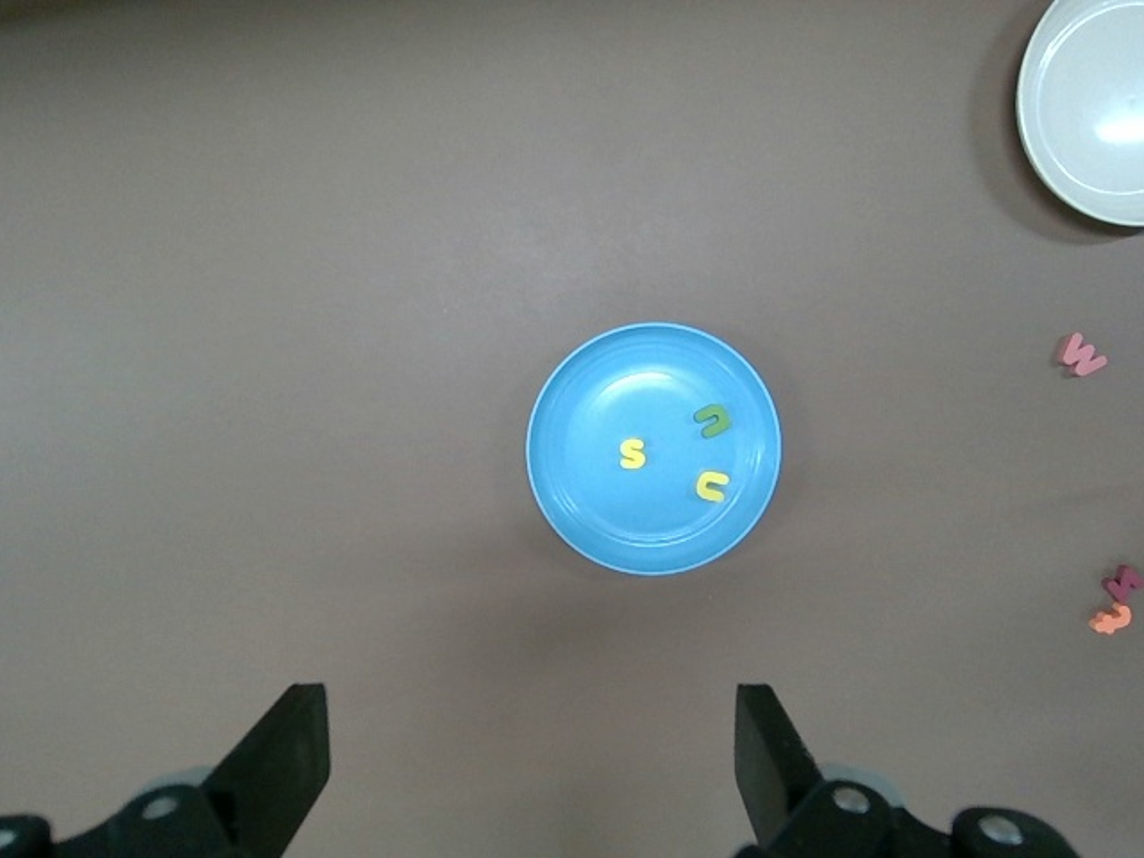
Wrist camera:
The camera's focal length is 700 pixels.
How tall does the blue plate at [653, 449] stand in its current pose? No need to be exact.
It stands 2 centimetres high.
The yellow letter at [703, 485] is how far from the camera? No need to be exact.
Looks like 55 centimetres.
